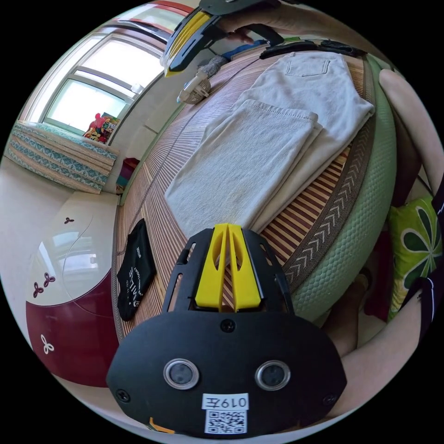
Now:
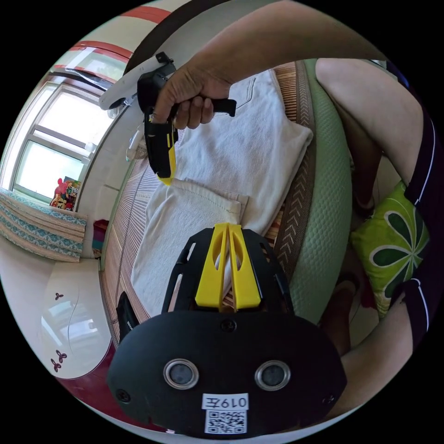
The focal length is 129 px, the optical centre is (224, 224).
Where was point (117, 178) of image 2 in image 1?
[158, 121]
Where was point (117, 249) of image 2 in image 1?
[145, 181]
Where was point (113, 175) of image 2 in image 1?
[155, 118]
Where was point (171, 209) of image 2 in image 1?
[243, 122]
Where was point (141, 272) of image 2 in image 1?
[185, 178]
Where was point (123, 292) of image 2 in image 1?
[141, 220]
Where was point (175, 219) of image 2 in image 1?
[247, 130]
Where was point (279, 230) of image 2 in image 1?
[347, 158]
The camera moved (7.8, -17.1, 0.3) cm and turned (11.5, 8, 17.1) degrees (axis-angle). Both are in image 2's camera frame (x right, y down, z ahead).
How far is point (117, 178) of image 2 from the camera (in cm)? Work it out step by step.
Match in image 1: (158, 121)
Lens distortion: too large to triangulate
Depth: about 162.7 cm
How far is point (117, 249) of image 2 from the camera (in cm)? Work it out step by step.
Match in image 1: (145, 181)
Lens distortion: too large to triangulate
Depth: about 92.0 cm
